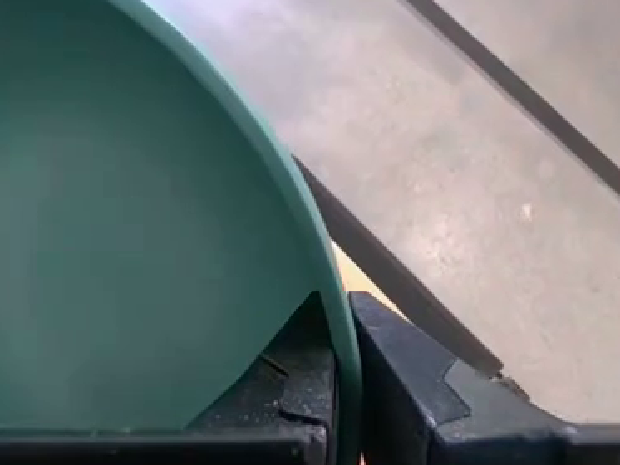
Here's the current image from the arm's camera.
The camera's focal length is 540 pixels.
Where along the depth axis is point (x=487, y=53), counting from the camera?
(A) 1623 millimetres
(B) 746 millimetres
A
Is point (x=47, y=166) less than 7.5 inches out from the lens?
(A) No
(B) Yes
B
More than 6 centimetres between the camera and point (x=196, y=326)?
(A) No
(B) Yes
B
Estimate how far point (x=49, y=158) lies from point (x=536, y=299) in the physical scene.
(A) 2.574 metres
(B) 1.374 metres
B
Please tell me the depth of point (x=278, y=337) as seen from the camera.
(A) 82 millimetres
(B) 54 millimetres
A
